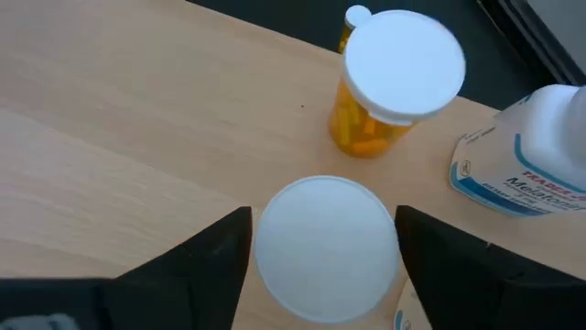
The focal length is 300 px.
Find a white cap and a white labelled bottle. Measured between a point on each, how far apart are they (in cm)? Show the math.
White cap: pixel (389, 87), depth ≈ 10.7 cm
White labelled bottle: pixel (531, 156), depth ≈ 11.2 cm
Offset across the image ≈ 6.1 cm
Depth offset = 11.2 - 10.7 = 0.5 cm
Distance = √(offset across the image² + depth offset²) = √(6.1² + 0.5²) = 6.1 cm
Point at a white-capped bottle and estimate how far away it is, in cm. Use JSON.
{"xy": [325, 247], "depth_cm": 9.1}
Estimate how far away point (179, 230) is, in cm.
15.6
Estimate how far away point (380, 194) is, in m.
0.16
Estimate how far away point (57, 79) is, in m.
0.18
